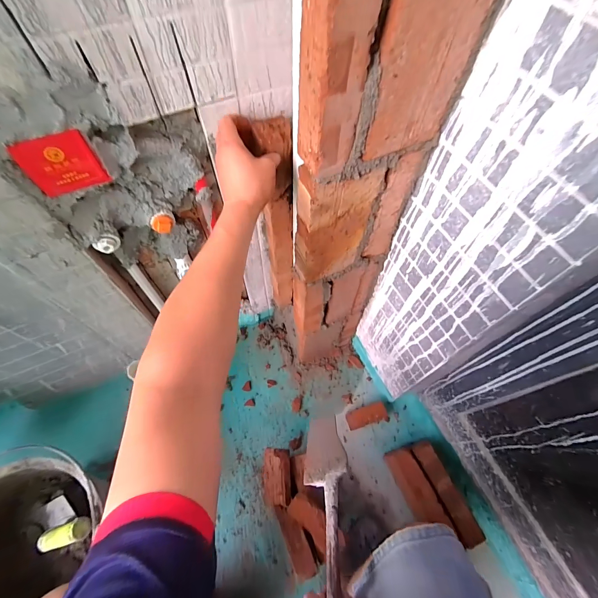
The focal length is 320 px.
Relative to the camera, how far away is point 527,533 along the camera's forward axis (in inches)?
26.42

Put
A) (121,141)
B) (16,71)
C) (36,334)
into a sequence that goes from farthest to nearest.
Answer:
(36,334), (121,141), (16,71)

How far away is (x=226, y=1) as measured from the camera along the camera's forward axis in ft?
1.145

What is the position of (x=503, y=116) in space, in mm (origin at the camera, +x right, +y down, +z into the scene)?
(206, -184, 323)

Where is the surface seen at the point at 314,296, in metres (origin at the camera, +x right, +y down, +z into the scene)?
(0.029, -0.005, 0.613)

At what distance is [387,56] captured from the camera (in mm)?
280

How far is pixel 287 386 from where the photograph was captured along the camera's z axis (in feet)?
3.076

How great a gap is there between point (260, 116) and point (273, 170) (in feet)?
0.387

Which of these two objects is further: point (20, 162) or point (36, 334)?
point (36, 334)

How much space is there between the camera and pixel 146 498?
0.686 feet

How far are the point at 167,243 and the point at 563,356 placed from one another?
0.670 m

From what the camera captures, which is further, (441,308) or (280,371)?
(280,371)

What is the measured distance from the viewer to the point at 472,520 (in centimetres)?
69.6

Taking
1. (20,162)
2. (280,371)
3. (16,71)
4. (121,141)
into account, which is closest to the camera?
(16,71)

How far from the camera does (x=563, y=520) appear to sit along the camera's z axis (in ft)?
1.883

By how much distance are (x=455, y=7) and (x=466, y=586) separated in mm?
565

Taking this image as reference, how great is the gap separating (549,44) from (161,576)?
1.562ft

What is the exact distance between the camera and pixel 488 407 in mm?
650

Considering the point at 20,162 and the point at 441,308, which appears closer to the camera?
the point at 20,162

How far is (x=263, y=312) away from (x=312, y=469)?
547mm

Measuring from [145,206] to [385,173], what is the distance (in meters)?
0.383

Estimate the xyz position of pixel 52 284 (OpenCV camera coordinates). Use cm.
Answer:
(-41.9, -2.5, 54.4)

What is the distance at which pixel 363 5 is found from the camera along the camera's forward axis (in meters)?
0.239
